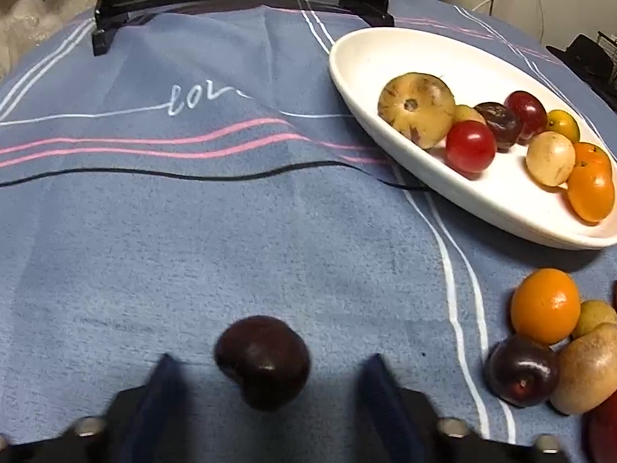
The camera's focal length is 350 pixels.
the dark plum-like fruit width across:
0.03 metres
